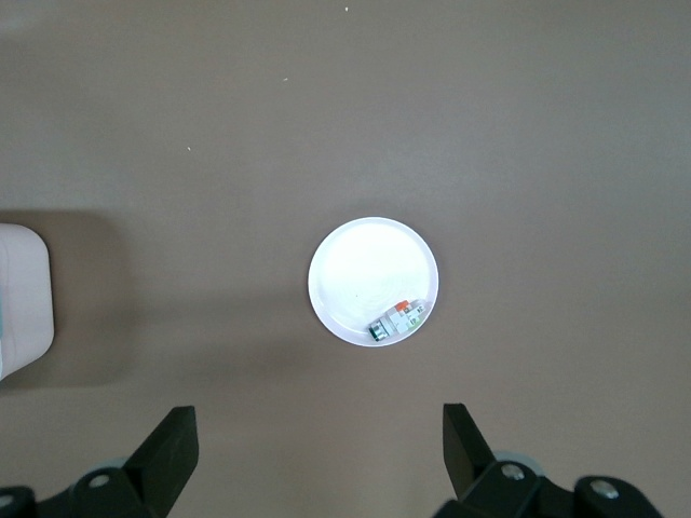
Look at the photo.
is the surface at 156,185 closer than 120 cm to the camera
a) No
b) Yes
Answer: b)
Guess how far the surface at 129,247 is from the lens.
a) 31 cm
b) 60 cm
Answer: b)
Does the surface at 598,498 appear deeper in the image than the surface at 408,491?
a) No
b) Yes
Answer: a)
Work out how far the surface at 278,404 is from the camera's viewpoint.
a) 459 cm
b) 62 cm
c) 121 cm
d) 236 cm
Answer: b)
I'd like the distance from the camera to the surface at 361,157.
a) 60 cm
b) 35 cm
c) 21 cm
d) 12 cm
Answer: a)
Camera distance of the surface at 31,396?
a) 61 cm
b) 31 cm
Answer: a)
